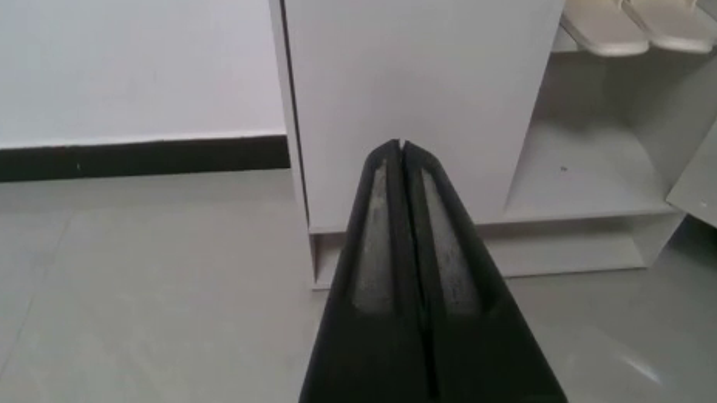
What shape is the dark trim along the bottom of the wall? It is a long, straight, narrow strip.
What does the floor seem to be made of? The floor seems to be made of smooth, shiny tiles.
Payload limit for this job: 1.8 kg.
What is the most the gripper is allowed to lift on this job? The payload limit for this job is 1.8 kg.
Distance between the spot at pixel [153, 108] and the pale tiled floor at [51, 300] please
Report lengths in centimetres. A straight line from the spot at pixel [153, 108] to the pale tiled floor at [51, 300] would be 28.3 cm long.
From this vantage point, how far off is the spot at pixel [713, 246]? Report lengths in centimetres. The camera sees the spot at pixel [713, 246] at a depth of 70.2 cm.
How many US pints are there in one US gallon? 8 pints
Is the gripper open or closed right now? The gripper is closed, with its two fingers pressed together.
